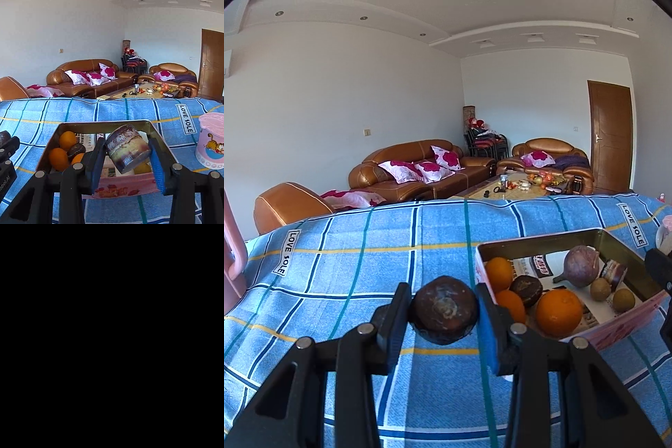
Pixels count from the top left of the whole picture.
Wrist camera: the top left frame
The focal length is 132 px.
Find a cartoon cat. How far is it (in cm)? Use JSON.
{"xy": [212, 144], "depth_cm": 18.3}
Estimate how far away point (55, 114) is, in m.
0.314
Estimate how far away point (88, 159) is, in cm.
8.2
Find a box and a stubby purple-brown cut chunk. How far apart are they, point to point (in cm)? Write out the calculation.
Box: pixel (103, 125), depth ≈ 27.7 cm
Stubby purple-brown cut chunk: pixel (128, 152), depth ≈ 9.2 cm
Gap in the image plane ≈ 5.0 cm
Depth gap = 27.7 - 9.2 = 18.5 cm
Straight-line distance = sqrt(gap in the image plane^2 + depth gap^2) = sqrt(5.0^2 + 18.5^2) = 19.2 cm
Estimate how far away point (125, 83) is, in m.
2.968
